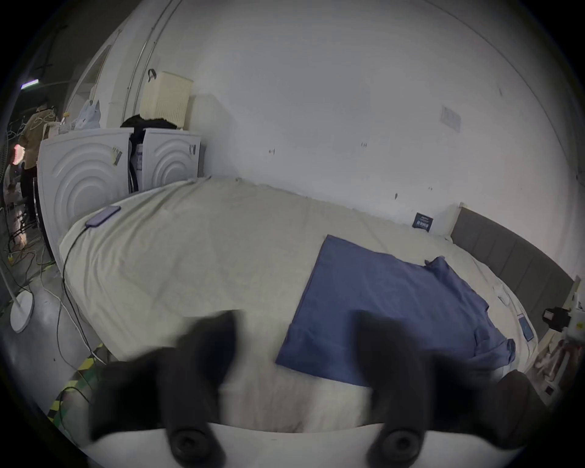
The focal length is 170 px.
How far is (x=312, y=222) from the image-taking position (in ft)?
2.240

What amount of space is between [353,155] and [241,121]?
0.908 meters

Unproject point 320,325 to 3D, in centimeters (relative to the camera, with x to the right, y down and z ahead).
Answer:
(4.7, 15.3, 26.5)

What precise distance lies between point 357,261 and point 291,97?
4.040ft

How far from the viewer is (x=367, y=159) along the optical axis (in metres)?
1.094

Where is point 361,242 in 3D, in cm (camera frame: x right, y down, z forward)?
(25.2, 2.9, 60.3)

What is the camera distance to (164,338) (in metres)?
0.177

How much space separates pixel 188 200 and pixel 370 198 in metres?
1.158

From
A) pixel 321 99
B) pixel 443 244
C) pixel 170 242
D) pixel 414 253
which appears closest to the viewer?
pixel 170 242

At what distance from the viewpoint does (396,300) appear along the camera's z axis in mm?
345

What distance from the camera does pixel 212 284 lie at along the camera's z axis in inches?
11.64

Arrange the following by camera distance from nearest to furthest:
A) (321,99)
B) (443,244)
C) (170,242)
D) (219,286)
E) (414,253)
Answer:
(219,286)
(170,242)
(414,253)
(443,244)
(321,99)

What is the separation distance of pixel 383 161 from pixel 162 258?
1343 millimetres

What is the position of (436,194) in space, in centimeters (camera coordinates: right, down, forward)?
(114.8, -31.8, 105.2)

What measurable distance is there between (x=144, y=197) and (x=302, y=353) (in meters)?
0.803

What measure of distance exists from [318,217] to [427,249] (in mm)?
583

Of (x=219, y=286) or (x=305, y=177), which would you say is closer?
(x=219, y=286)

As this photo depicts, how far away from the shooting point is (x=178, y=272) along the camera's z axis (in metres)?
0.295

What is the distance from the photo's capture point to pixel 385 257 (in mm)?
523

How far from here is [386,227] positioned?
89.5 cm

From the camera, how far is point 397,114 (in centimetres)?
90.7

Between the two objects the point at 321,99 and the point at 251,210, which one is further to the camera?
the point at 321,99

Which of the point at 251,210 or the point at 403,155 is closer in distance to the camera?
the point at 251,210
